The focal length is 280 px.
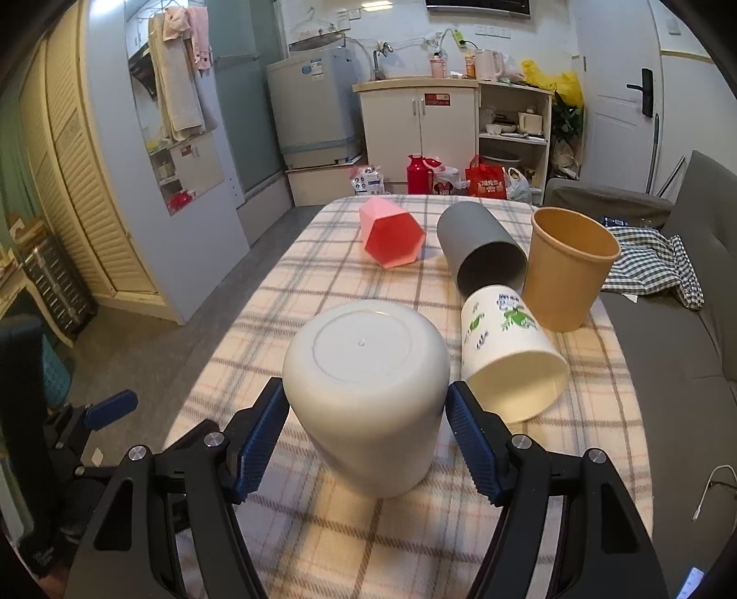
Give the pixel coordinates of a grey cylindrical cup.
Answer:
(482, 251)

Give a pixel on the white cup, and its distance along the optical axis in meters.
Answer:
(369,396), 0.091 meters

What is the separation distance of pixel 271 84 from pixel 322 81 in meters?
0.360

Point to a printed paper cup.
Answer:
(511,357)

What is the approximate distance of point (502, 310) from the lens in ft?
0.554

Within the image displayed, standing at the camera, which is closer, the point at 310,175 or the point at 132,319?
the point at 132,319

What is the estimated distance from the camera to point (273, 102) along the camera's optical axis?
1401 mm

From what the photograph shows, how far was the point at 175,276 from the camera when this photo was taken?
101.7 centimetres

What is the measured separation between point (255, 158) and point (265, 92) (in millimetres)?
513

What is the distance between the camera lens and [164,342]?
101.8 cm

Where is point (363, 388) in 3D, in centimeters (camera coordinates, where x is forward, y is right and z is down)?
(9.3, -0.2, 2.6)

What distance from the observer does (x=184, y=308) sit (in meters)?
1.083

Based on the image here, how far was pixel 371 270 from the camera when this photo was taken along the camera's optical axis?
319 millimetres

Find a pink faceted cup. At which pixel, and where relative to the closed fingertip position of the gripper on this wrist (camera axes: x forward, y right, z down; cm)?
[392,235], offset (16.6, 2.4, -11.6)

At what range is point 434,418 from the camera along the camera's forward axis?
0.104 meters

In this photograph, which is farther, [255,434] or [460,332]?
[460,332]

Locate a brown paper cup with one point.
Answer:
[569, 272]

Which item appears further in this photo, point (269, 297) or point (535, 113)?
point (535, 113)

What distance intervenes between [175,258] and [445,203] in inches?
44.01

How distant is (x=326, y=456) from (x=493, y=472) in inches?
3.09

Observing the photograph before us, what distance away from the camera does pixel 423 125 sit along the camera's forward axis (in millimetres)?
1440

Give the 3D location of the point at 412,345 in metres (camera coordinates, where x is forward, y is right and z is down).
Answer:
(0.105, 0.016, 0.013)
